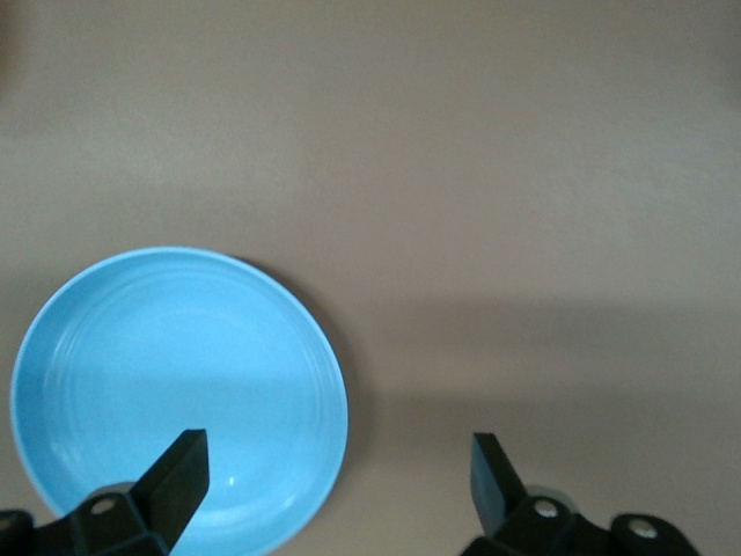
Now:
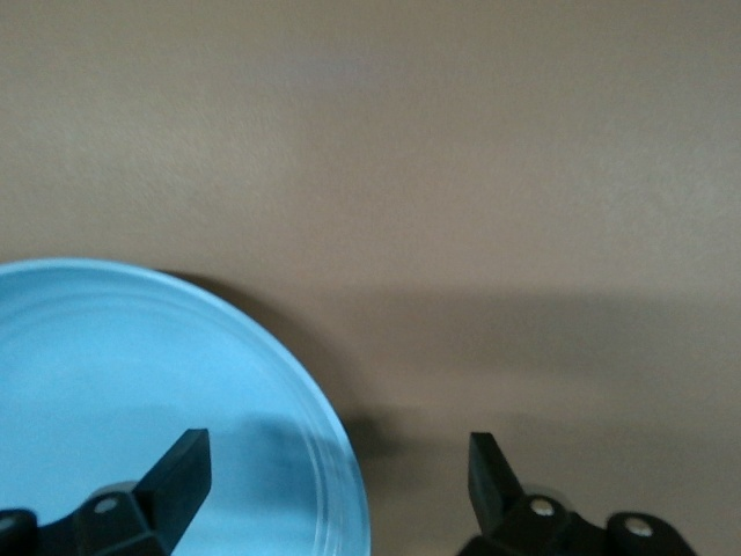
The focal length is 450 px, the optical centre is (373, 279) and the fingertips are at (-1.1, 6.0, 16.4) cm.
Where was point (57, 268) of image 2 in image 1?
[151, 254]
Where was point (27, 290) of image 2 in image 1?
[128, 270]
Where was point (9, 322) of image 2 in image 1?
[109, 298]
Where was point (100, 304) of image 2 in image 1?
[182, 278]
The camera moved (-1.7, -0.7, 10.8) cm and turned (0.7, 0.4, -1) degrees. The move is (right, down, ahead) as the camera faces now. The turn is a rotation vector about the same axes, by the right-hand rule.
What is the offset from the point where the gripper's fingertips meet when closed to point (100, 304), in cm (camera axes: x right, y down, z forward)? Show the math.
In image 1: (182, 278)
Lens distortion: small
Without the rotation = (182, 278) rotated by (-0.7, -0.4, 1) degrees = (178, 280)
Parallax in x = 178 - 100 = 78 px
Pixels from centre = 178 - 373 = -195 px
Depth = (focal length × move right - pixels from centre × move ahead) / parallax = (450 × (-1.7) - (-195) × 10.8) / 78 = (-765 - (-2106)) / 78 = 1341 / 78 = 17.2 cm
Right of the camera ≈ -10.6 cm
Down from the camera ≈ 0.9 cm
From the fingertips = (right, down, depth) - fingertips = (-10.6, 0.9, 17.2) - (-1.1, 6.0, 16.4) = (-9.5, -5.1, 0.8) cm
Between the fingers? no
